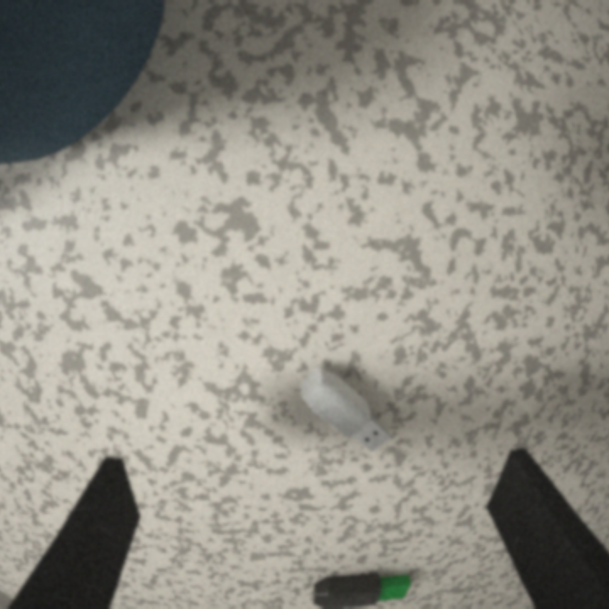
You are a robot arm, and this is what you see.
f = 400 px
The end effector points straight at the plug seen at <359, 591> after shifting 1.1 in right and 4.1 in down.
The lateral correction needed for the spot at pixel <141, 550> is to the left.
To bring the tool in line with the spot at pixel <384, 454>, nudge it right.
Seen from the wrist camera, the plug seen at <342, 408> is offset from the fingertips by 0.3 in right.
From the lens, the plug seen at <342, 408> is about 4.3 in away.
